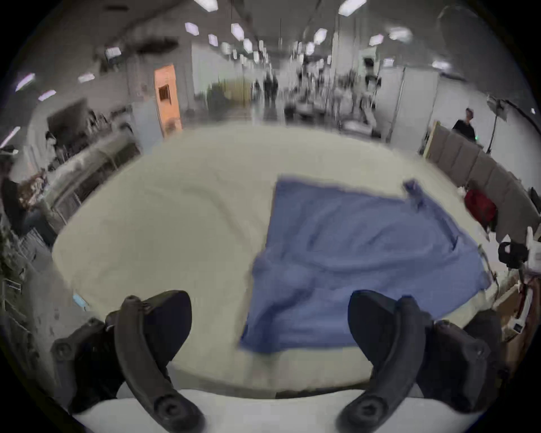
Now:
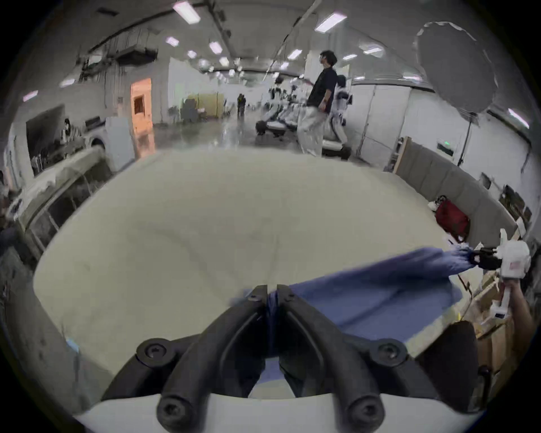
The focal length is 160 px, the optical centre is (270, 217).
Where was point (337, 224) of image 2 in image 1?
[369, 191]
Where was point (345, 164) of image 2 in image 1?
[375, 143]
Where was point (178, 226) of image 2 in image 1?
[207, 183]
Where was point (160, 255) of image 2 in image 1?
[186, 208]
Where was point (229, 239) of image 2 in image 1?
[258, 194]
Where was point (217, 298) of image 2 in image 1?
[241, 246]
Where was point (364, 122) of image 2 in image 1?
[394, 107]
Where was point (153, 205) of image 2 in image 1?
[182, 169]
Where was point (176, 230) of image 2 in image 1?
[204, 187]
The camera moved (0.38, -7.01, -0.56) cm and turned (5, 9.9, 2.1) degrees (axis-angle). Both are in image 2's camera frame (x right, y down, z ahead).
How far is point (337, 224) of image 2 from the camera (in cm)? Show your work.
Same point in image 1: (369, 191)
Lens distortion: too large to triangulate
Depth ≈ 45.5 cm
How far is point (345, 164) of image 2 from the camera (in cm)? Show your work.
Same point in image 1: (375, 143)
Lens distortion: too large to triangulate
Depth ≈ 103.4 cm
